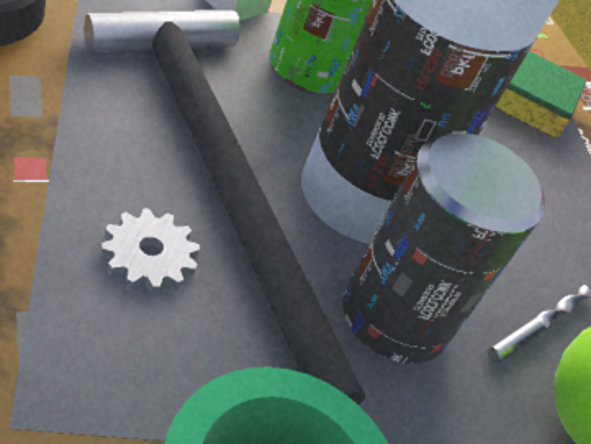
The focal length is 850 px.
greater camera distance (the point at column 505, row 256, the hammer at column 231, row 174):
the hammer at column 231, row 174
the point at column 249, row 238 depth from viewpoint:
0.487 m
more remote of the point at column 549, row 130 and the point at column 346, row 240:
the point at column 549, row 130
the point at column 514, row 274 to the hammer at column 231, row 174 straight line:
0.195 m
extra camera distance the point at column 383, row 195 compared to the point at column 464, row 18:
0.089 m
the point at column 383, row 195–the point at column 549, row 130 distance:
0.223 m
